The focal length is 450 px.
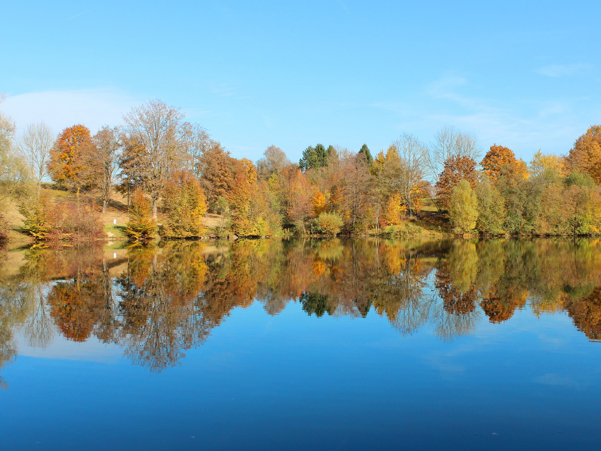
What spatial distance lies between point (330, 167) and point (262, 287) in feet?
173

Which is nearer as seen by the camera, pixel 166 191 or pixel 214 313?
pixel 214 313

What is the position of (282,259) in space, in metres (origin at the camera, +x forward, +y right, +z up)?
(24.46, -0.99, -1.88)

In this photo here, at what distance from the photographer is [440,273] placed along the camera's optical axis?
739 inches

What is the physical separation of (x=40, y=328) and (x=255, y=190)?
123 feet

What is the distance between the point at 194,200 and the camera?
41175mm

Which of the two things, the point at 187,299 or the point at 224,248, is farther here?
the point at 224,248

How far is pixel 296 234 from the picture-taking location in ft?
168

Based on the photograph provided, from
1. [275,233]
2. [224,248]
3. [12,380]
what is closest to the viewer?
[12,380]

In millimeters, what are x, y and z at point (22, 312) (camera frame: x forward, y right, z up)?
(10876, -6622, -2087)

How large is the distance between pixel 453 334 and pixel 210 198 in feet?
144

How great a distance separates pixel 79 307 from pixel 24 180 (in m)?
27.0

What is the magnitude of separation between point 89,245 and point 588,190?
48.1 m

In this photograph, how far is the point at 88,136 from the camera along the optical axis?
54.1 meters

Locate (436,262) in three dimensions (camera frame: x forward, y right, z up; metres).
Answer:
(23.30, 7.15, -1.95)

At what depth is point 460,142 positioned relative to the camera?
54086mm

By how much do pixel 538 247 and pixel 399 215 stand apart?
20.7m

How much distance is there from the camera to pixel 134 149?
4418cm

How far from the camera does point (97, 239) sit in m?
37.2

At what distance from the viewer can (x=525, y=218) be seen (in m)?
47.8

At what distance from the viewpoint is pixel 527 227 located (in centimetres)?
4727

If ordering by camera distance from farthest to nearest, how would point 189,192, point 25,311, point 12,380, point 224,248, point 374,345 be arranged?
point 189,192, point 224,248, point 25,311, point 374,345, point 12,380

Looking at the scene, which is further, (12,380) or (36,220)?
(36,220)
